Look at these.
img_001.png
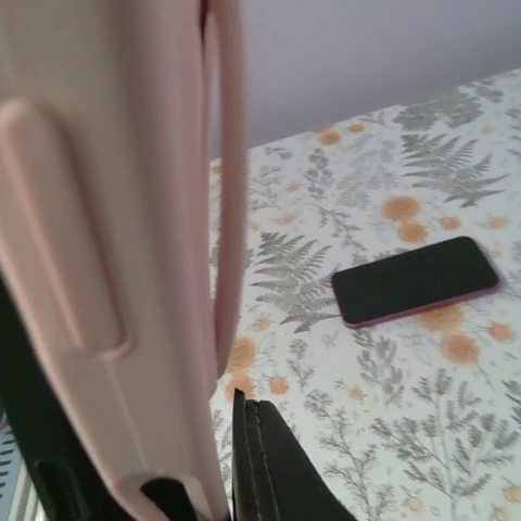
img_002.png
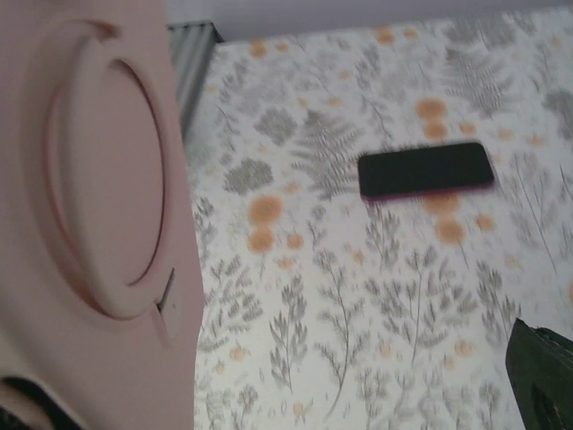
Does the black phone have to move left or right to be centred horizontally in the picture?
Left.
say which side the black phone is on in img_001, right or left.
Right.
